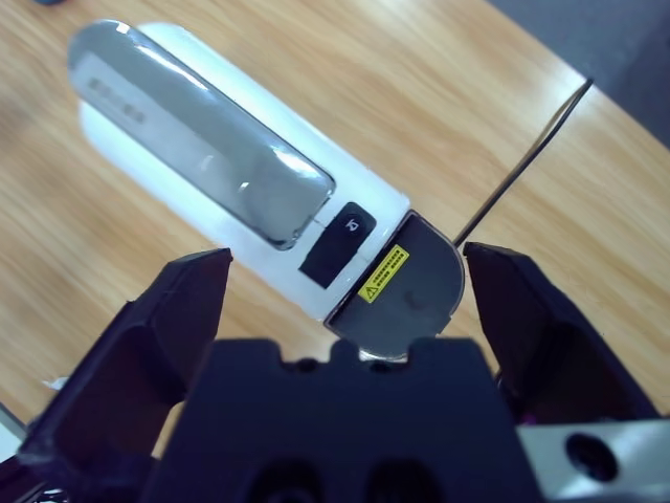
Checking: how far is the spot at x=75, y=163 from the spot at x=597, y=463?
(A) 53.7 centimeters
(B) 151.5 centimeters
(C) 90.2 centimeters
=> A
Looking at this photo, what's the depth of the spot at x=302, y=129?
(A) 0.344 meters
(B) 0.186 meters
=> B
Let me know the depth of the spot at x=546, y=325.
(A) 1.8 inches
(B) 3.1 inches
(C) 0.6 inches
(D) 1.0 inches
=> B
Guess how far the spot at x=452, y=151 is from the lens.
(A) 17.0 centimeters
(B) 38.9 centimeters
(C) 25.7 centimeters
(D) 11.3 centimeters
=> B
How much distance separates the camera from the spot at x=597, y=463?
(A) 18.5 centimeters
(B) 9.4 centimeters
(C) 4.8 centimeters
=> C
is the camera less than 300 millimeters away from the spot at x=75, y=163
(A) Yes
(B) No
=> B
